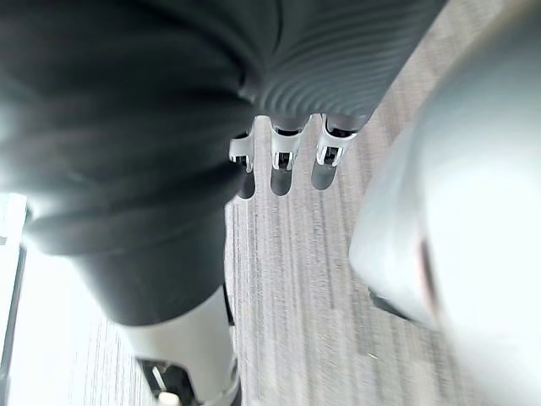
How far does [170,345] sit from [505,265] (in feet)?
0.404

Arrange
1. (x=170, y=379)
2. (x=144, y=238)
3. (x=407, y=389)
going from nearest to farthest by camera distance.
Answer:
(x=144, y=238)
(x=170, y=379)
(x=407, y=389)

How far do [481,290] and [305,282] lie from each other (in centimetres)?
53.6

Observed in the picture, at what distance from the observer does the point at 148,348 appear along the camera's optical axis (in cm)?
7.6

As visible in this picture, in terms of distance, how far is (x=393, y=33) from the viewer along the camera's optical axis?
64 millimetres

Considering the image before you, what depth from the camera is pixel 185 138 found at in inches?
2.17

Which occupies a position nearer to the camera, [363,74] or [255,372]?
[363,74]

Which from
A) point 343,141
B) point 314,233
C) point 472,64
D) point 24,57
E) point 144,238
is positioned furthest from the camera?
point 314,233

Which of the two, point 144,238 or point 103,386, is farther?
point 103,386

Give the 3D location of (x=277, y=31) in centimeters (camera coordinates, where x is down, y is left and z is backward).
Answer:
(-4.1, -0.3, -5.7)

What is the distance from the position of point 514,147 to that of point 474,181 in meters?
0.017

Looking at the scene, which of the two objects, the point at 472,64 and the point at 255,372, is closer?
the point at 472,64

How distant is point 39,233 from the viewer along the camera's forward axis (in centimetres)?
5.5

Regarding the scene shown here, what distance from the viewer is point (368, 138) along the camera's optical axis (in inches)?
23.97

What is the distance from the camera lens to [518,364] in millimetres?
100

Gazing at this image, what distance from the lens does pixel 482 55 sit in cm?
9.9

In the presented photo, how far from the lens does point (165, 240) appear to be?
0.064 m

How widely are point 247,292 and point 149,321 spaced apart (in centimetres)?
67.2

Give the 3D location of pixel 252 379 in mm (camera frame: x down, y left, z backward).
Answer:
(432, 30, -663)

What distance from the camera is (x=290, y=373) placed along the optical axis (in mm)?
610

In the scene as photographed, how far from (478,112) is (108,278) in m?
0.140

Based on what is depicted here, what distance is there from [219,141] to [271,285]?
650mm

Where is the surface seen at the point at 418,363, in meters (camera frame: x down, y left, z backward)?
(0.283, -0.291, -0.478)
